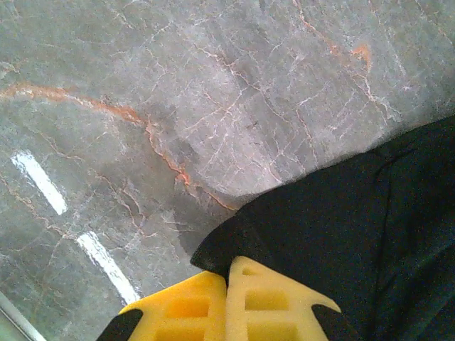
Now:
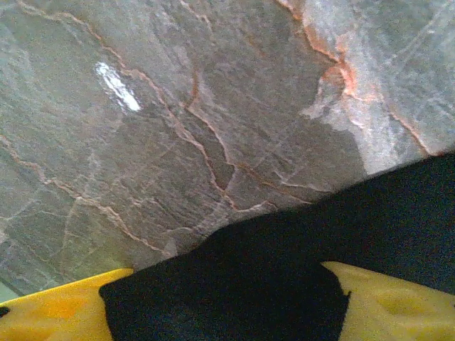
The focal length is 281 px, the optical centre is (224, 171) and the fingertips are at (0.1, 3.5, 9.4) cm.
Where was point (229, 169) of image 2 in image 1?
[140, 216]
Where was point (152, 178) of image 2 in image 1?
[104, 222]
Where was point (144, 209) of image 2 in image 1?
[99, 239]
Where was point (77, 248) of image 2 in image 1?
[56, 265]
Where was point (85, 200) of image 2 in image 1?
[67, 236]
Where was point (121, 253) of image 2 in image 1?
[82, 266]
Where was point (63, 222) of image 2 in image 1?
[52, 249]
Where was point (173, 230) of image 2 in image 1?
[113, 249]
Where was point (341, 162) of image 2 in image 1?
[188, 210]
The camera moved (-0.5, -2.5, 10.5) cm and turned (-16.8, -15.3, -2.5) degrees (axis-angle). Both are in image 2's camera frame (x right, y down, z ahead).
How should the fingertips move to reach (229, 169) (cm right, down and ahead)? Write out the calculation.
In image 1: (140, 216)
Lens distortion: small
Corrected for the turn = (140, 216) rotated by (16.8, 15.3, 2.5) degrees = (218, 130)
Disparity in y = 130 − 169 = -39 px
Pixels from centre = 130 − 171 = -41 px
Depth = (focal length × move down − pixels from centre × move ahead) / disparity = (281 × (-2.5) − (-41) × 10.5) / (-39) = (-702.5 − (-430.5)) / (-39) = -272 / (-39) = 7.0 cm
Right of the camera = (x − centre x) × depth / focal length = (229 − 224) × 7.0 / 281 = 0.1 cm
Down from the camera = (y − centre y) × depth / focal length = (169 − 171) × 7.0 / 281 = 0.0 cm
From the fingertips = (right, down, depth) − fingertips = (0.1, 0.0, 7.0) − (0.1, 3.5, 9.4) = (0.0, -3.5, -2.4) cm
Between the fingers? no
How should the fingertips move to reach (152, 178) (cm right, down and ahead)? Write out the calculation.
In image 1: (104, 222)
Lens distortion: small
Corrected for the turn = (104, 222) rotated by (16.8, 15.3, 2.5) degrees = (186, 134)
Disparity in y = 134 − 178 = -44 px
Pixels from centre = 134 − 171 = -37 px
Depth = (focal length × move down − pixels from centre × move ahead) / disparity = (281 × (-2.5) − (-37) × 10.5) / (-44) = (-702.5 − (-388.5)) / (-44) = -314 / (-44) = 7.1 cm
Right of the camera = (x − centre x) × depth / focal length = (152 − 224) × 7.1 / 281 = -1.8 cm
Down from the camera = (y − centre y) × depth / focal length = (178 − 171) × 7.1 / 281 = 0.2 cm
From the fingertips = (right, down, depth) − fingertips = (-1.8, 0.2, 7.1) − (0.1, 3.5, 9.4) = (-1.9, -3.3, -2.3) cm
Between the fingers? no
